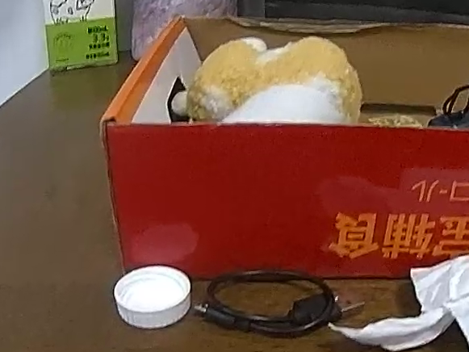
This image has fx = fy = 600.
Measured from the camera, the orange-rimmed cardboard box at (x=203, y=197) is 22.9 centimeters away.
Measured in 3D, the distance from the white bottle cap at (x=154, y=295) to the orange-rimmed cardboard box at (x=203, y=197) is 4.3 centimeters.
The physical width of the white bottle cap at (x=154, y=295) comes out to 3.0 centimeters.
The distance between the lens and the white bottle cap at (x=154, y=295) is 23.0 centimeters.
